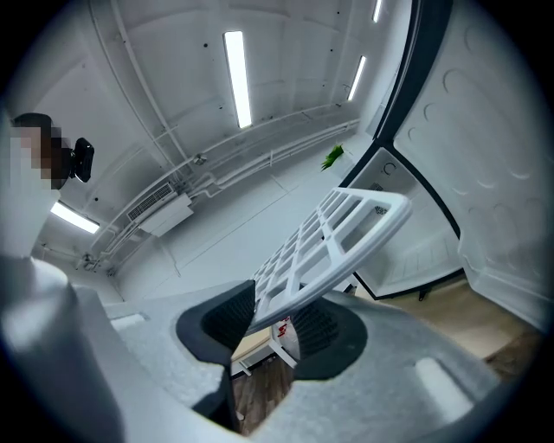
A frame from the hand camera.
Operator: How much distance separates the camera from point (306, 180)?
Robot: 2.75 m
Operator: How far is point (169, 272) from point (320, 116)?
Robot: 5.40 m
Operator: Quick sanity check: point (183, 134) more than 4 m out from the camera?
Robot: No
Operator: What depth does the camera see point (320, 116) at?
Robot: 3.23 m
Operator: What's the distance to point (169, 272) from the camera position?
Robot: 1.93 m
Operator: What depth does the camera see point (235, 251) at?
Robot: 2.16 m
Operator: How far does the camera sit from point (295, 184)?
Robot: 2.69 m
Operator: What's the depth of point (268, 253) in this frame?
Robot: 2.18 m
